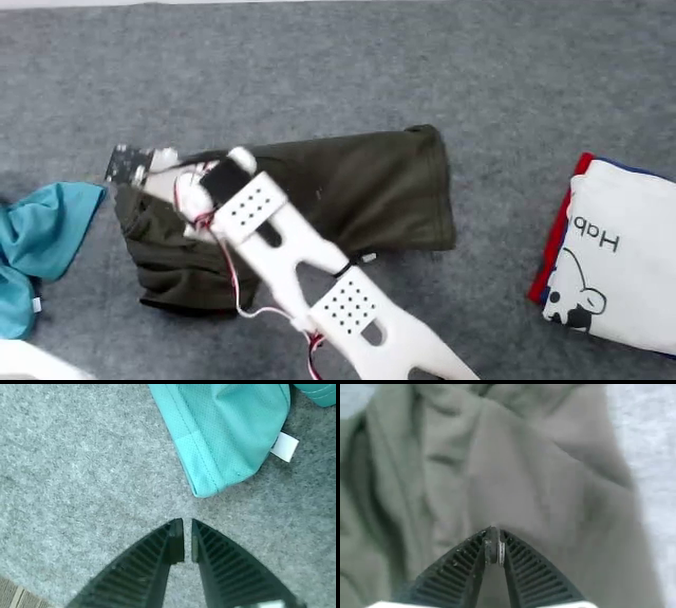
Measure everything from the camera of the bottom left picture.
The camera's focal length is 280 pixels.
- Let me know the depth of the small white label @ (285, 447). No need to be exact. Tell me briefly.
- Along the camera's viewing axis, the small white label @ (285, 447) is 16 centimeters out.
